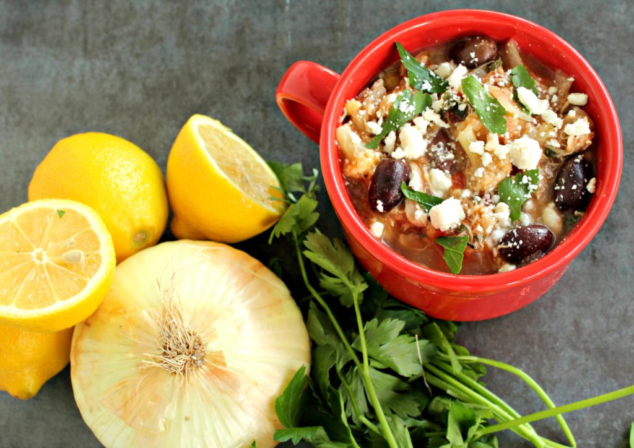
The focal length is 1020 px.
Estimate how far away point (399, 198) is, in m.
0.412
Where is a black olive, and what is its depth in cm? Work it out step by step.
Position in the image: (573, 184)
Opposite edges: (567, 210), (578, 155)
Size in pixels = √((578 − 567)² + (210 − 155)²) = 56 px
True size ≈ 2.2 cm
Depth = focal length × true size ÷ size in pixels = 1020 × 2.2 ÷ 56 = 40.1 cm
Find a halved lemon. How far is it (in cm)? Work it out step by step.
Position in the image: (218, 184)
Opposite edges: (183, 126), (250, 236)
Size in pixels = √((250 − 183)² + (236 − 126)²) = 129 px
True size ≈ 6.0 cm
Depth = focal length × true size ÷ size in pixels = 1020 × 6.0 ÷ 129 = 47.4 cm
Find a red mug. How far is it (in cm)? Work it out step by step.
Position in the image: (395, 270)
Opposite edges: (296, 62), (562, 273)
Size in pixels = √((562 − 296)² + (273 − 62)²) = 340 px
True size ≈ 14.2 cm
Depth = focal length × true size ÷ size in pixels = 1020 × 14.2 ÷ 340 = 42.6 cm
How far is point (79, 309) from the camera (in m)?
0.444
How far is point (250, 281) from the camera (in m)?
0.470
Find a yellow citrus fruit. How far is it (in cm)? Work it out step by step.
Position in the image: (107, 187)
Opposite edges: (51, 150), (165, 224)
Size in pixels = √((165 − 51)² + (224 − 150)²) = 136 px
True size ≈ 6.3 cm
Depth = focal length × true size ÷ size in pixels = 1020 × 6.3 ÷ 136 = 47.2 cm
